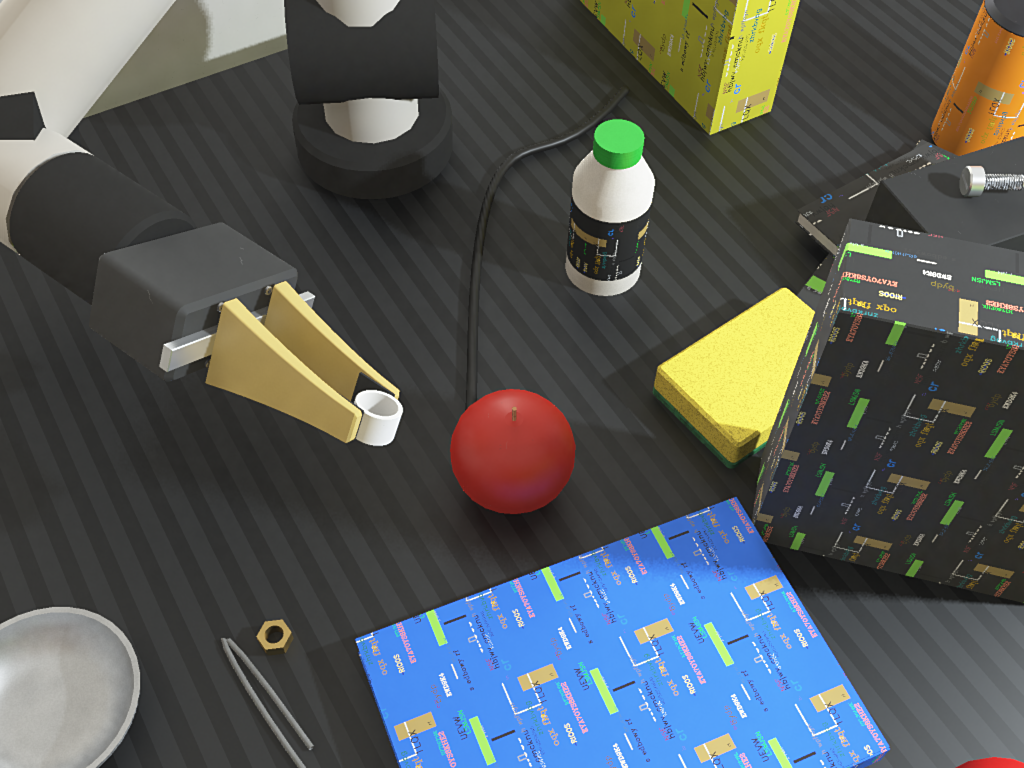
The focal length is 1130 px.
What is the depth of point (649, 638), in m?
0.597
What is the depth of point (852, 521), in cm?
61.2
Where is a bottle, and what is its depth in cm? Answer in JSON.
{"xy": [609, 211], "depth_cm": 69.6}
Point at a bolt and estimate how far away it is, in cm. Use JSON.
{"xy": [983, 181], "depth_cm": 69.7}
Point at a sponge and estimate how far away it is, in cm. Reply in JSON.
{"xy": [737, 377], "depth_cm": 68.8}
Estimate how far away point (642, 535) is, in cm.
63.3
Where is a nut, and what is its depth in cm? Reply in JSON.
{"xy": [271, 629], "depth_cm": 61.1}
